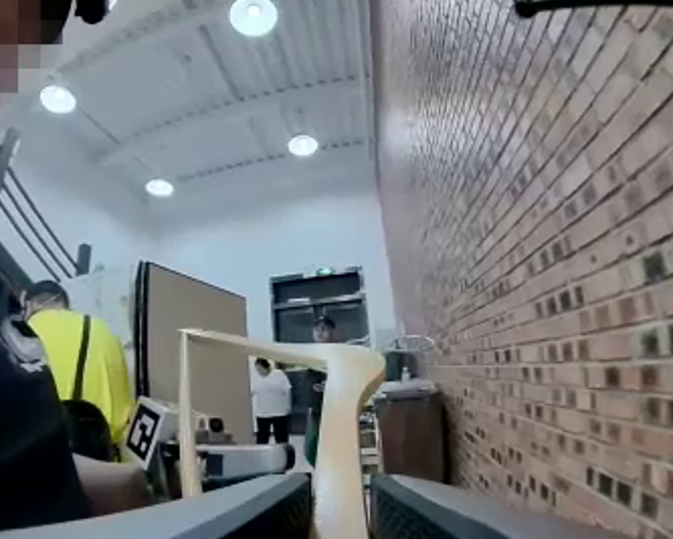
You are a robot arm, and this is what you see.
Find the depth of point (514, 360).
The depth of point (514, 360) is 91.6 cm.
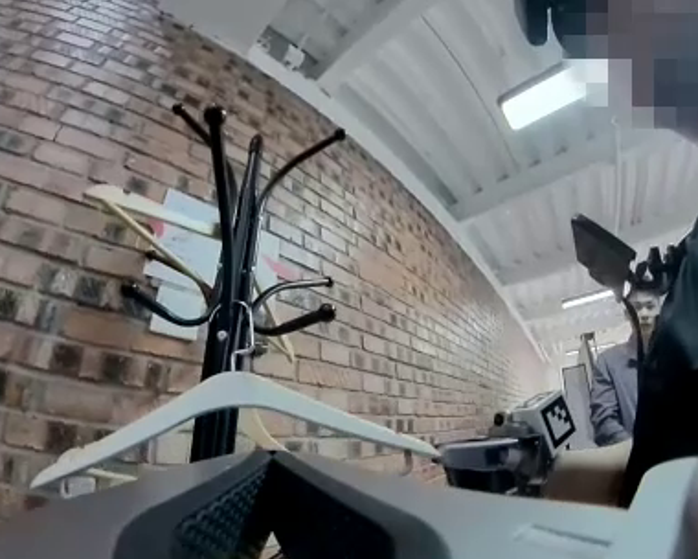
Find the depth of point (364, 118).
The depth of point (364, 118) is 163.4 cm.
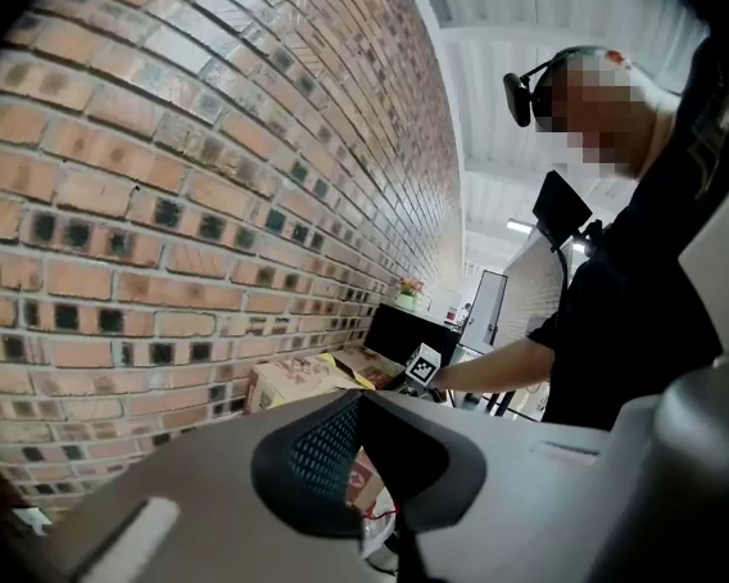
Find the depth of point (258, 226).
The depth of point (258, 226) is 35.5 cm.
